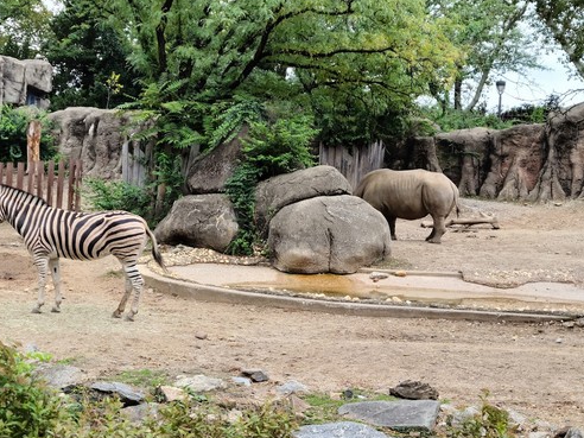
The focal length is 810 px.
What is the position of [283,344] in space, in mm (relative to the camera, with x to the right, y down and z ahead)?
(-82, 1149, 7393)

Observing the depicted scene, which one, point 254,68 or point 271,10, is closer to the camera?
point 271,10

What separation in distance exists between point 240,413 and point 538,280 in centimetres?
736

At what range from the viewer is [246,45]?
14850 millimetres

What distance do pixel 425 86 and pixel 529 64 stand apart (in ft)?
71.2

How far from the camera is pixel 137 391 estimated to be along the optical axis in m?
5.04

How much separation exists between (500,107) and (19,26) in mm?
20852

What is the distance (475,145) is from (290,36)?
37.9 feet

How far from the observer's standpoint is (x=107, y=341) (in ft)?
22.3

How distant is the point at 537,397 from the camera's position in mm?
5666

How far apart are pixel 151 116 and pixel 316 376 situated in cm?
954

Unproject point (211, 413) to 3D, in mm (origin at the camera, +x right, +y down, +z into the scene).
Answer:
(-431, 1047, 4347)

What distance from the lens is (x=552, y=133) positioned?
2337 cm

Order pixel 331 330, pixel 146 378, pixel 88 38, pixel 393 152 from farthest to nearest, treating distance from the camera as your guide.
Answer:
pixel 88 38 → pixel 393 152 → pixel 331 330 → pixel 146 378

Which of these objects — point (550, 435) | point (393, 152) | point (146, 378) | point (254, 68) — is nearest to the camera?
point (550, 435)

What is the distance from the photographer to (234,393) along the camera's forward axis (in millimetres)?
5257

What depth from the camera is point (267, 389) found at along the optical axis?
5479mm

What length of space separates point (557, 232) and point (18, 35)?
27.0 meters

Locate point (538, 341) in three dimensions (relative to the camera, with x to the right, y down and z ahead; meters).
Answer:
(2.49, 1.23, 8.26)

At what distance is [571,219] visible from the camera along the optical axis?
63.7 feet

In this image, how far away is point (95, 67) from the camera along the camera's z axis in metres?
31.3

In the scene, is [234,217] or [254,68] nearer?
[234,217]

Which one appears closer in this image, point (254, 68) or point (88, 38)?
point (254, 68)
